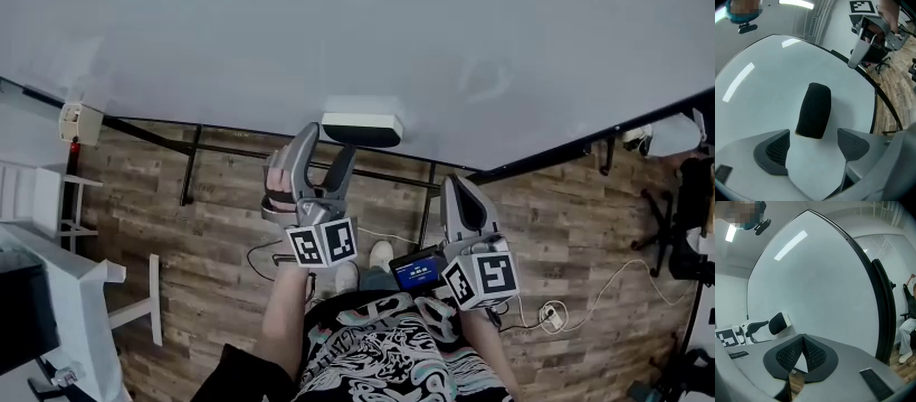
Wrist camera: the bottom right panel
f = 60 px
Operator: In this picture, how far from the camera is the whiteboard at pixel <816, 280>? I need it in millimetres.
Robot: Its depth is about 153 millimetres.
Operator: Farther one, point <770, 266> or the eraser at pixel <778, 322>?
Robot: It would be point <770, 266>.
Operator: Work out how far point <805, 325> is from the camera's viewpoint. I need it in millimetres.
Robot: It's roughly 160 millimetres from the lens.
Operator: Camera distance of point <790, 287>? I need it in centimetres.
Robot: 18.7 centimetres.
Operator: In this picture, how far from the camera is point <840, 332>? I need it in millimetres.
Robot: Close to 127 millimetres.
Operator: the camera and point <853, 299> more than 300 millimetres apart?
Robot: no
